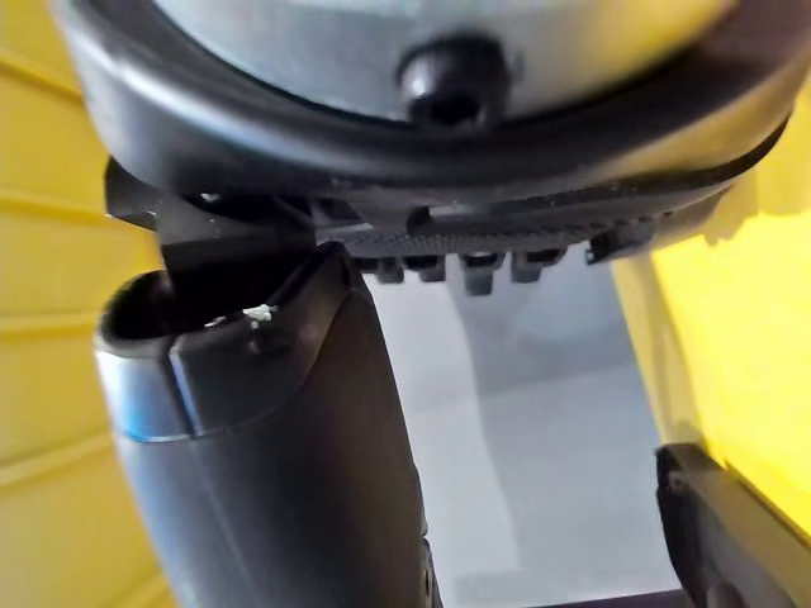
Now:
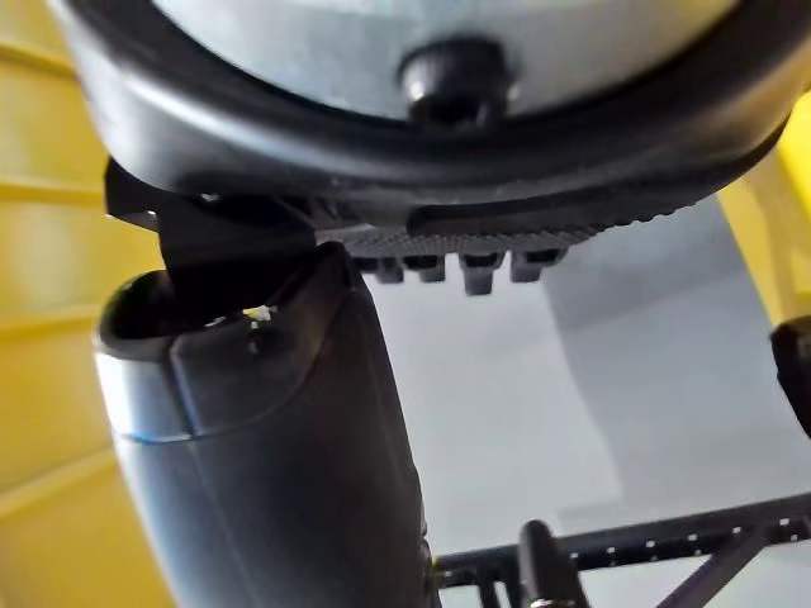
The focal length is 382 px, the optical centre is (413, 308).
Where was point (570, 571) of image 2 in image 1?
out of view
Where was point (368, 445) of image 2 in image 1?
on the gripper
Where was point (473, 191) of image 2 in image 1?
on the gripper
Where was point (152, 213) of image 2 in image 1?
on the gripper
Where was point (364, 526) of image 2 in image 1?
on the gripper
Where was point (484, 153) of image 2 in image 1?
on the gripper
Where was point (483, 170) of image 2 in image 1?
on the gripper
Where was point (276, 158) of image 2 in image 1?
on the gripper
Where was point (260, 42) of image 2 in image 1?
moved
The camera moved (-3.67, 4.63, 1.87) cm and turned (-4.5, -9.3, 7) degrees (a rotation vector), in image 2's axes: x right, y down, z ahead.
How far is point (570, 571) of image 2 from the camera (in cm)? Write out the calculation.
In image 1: out of view, so can't triangulate
Estimated depth ~ 12.0 cm
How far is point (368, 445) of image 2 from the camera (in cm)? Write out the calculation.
In image 1: it moves with the camera, so can't triangulate
Estimated depth ~ 6.2 cm
